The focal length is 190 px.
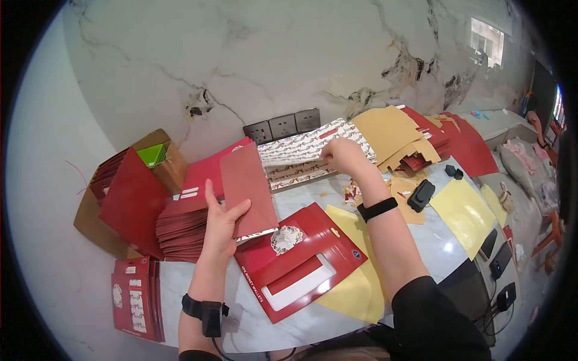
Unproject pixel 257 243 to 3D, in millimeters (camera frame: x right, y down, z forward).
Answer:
(-68, 147, 387)

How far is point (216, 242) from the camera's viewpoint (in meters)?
0.28

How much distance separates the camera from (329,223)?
40.9 cm

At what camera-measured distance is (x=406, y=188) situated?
0.43 m

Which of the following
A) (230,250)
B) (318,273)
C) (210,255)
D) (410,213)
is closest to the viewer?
(210,255)

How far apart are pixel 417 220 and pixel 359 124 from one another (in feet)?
1.23

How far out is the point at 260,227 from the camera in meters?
0.33

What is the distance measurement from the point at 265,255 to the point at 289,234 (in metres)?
0.07

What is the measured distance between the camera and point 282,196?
1.590ft

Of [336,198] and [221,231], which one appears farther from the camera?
[336,198]

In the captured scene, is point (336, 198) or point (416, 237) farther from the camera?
point (336, 198)

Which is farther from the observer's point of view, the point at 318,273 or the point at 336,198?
the point at 336,198

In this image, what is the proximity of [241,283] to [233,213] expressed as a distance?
0.17 metres

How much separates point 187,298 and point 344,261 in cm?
31.1

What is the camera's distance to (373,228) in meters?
0.31

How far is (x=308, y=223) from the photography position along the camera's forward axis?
408 millimetres

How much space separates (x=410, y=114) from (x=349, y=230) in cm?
51.2

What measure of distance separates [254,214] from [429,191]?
0.45 meters

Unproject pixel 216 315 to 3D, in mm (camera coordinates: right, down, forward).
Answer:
(-109, 211, 208)

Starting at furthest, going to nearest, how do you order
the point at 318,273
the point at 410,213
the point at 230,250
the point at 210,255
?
the point at 410,213 → the point at 318,273 → the point at 230,250 → the point at 210,255

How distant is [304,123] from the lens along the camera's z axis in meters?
0.60

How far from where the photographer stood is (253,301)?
0.32 m

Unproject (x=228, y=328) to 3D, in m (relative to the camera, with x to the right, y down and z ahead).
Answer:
(-0.127, 0.320, 0.279)
